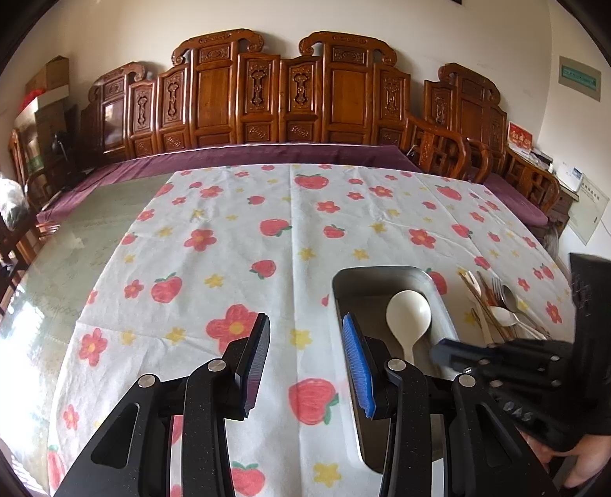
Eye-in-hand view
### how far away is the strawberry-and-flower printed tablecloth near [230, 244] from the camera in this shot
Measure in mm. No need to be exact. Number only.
370

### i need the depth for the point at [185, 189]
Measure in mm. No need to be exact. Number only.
519

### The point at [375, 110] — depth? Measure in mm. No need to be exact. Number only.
1103

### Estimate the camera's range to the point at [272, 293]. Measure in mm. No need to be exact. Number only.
301

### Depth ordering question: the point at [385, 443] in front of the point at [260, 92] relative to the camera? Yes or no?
Yes.

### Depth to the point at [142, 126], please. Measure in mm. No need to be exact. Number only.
1048

